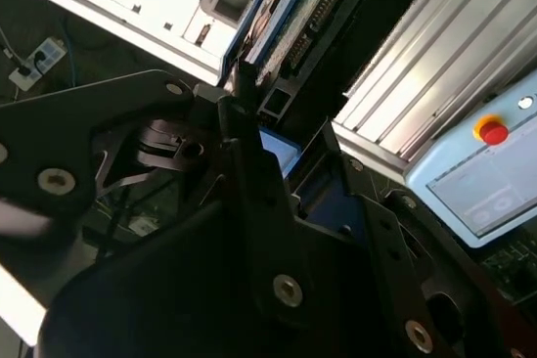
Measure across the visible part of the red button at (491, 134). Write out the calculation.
Real span: about 2.8 cm
Edges: (485, 141), (502, 124)
Span in pixels = sqrt((502 - 485)^2 + (141 - 124)^2) = 24 px
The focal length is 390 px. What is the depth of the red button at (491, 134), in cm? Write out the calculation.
Depth = focal length * real span / span in pixels = 390 * 2.8 / 24 = 45.5 cm
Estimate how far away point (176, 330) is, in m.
0.060
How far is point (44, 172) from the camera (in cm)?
7.1
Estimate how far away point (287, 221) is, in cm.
8.3
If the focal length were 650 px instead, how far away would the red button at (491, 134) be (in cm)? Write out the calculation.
Depth = focal length * real span / span in pixels = 650 * 2.8 / 24 = 75.8 cm
